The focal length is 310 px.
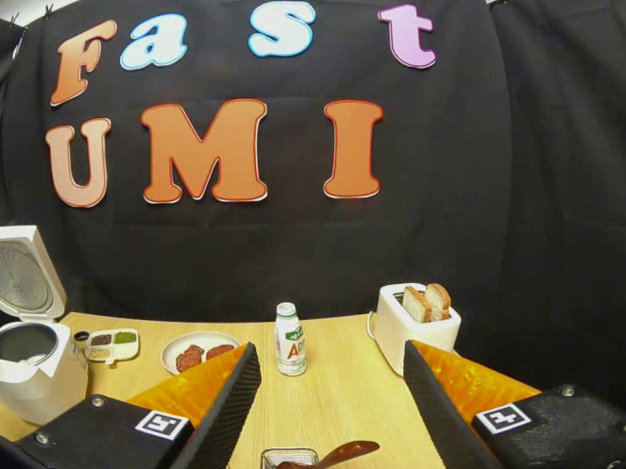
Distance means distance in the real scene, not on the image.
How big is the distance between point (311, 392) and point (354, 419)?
0.12 m

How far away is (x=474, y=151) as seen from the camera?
854 mm

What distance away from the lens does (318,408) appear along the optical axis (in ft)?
1.57

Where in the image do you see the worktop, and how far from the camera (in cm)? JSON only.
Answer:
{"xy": [333, 415], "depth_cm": 45.6}

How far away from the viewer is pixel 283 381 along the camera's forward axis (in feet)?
1.85

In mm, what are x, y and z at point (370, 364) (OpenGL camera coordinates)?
(122, -325, -602)

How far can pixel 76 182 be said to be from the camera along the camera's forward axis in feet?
2.46

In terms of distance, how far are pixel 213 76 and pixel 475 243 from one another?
1017 mm

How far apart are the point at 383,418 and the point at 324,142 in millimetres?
758

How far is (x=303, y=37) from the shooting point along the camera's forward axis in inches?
28.08

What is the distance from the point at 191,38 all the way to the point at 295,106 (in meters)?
0.42

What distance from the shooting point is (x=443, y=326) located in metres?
0.50

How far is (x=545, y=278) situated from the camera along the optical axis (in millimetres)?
737

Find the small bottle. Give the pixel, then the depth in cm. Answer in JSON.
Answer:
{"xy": [288, 340], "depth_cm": 55.4}

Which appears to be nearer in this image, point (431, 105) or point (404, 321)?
point (404, 321)

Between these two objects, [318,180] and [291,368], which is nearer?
[291,368]

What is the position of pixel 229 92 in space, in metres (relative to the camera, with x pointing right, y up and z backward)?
(-0.235, 0.439, -0.735)

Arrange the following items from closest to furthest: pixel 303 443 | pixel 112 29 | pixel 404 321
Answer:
pixel 303 443 → pixel 404 321 → pixel 112 29

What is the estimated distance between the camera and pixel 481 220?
35.82 inches
